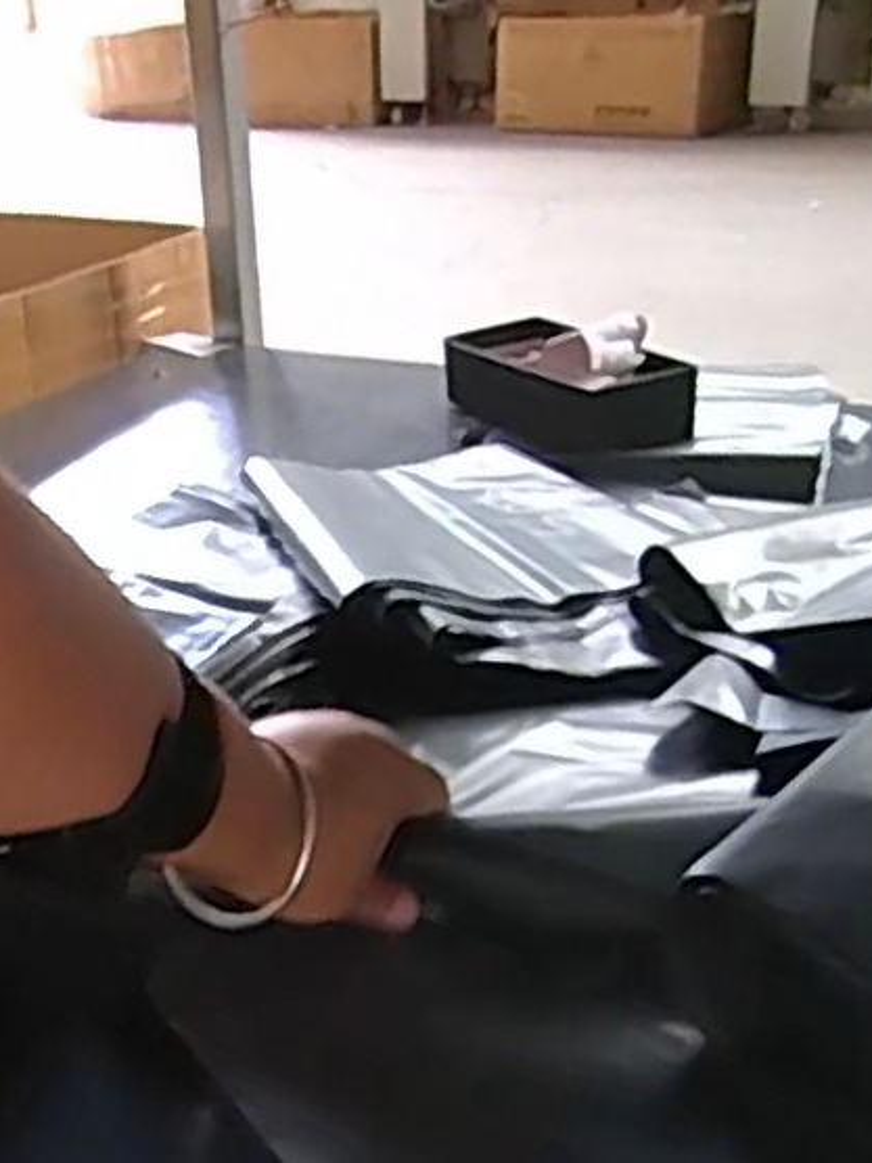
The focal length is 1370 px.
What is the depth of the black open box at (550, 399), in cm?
110.2
